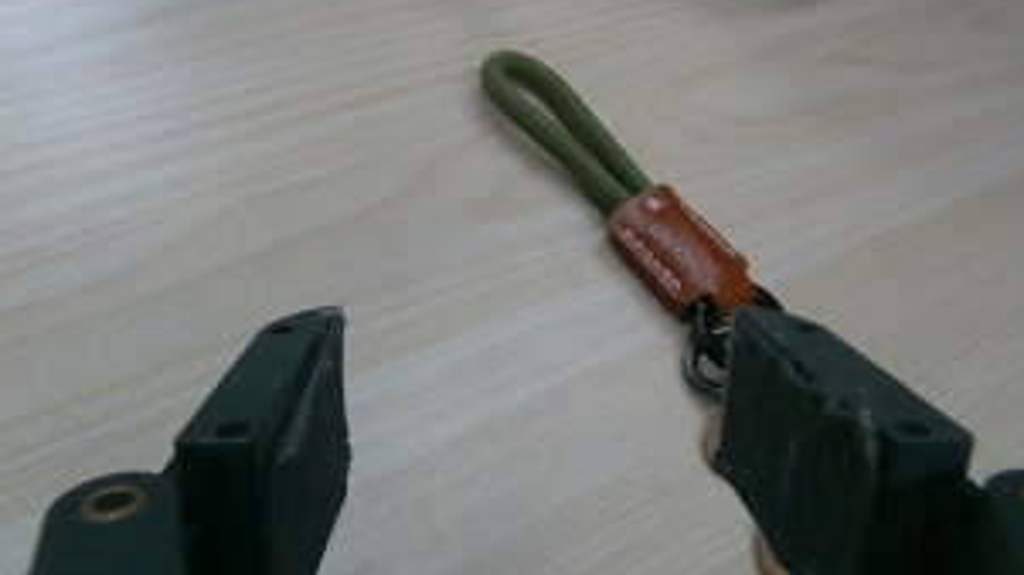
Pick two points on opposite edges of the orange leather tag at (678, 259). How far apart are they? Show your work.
Actual size ≈ 2.3 cm
Endpoints: (649, 289), (709, 229)
Apparent size = √((709 − 649)² + (289 − 229)²) = 85 px
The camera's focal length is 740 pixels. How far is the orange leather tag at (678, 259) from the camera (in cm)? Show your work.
Distance from the camera = focal length × actual size / apparent size = 740 × 2.3 / 85 = 20.0 cm
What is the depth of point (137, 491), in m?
0.068
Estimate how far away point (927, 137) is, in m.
0.254
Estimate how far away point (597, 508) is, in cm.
15.9
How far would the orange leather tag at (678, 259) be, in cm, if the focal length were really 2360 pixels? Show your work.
Distance from the camera = focal length × actual size / apparent size = 2360 × 2.3 / 85 = 63.9 cm
